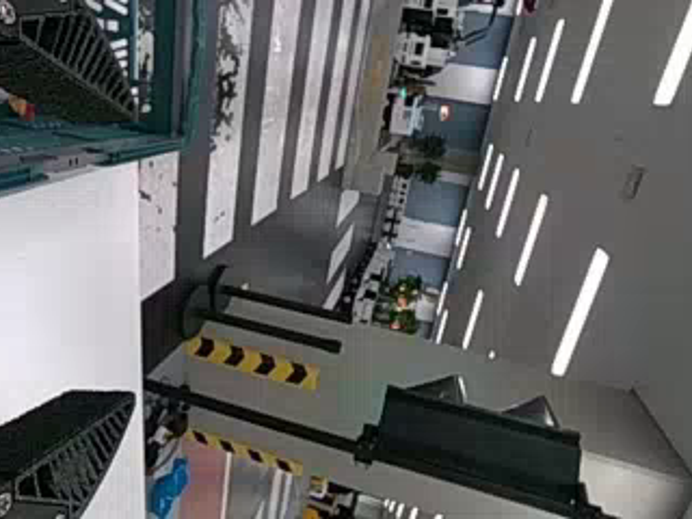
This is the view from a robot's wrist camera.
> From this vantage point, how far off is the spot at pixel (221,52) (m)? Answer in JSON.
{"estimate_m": 2.333}
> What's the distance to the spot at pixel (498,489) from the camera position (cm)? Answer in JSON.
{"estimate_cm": 169.1}
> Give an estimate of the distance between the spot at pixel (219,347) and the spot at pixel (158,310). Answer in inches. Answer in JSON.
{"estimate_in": 20.1}
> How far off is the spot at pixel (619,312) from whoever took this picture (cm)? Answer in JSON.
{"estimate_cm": 351.0}
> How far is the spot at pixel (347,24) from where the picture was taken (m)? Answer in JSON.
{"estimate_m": 4.809}
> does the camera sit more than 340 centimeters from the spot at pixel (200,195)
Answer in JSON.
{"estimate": false}
